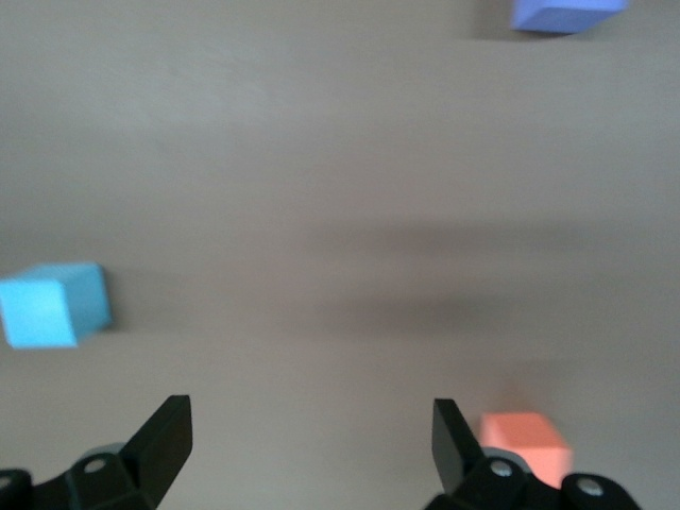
i need the depth for the point at (285, 208)
I need it in metres.
=> 0.404 m.
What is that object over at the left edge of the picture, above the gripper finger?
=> It's a light blue cube.
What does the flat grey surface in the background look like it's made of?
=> Possibly smooth metal or plastic
depth of the orange cube at pixel (525, 445)
I need it in metres.
=> 0.412 m.
Estimate the real-world distance between the orange cube at pixel (525, 445) and the point at (35, 310). I need it in metres.
=> 0.480 m.
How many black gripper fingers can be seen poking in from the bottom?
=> There are two black gripper fingers.
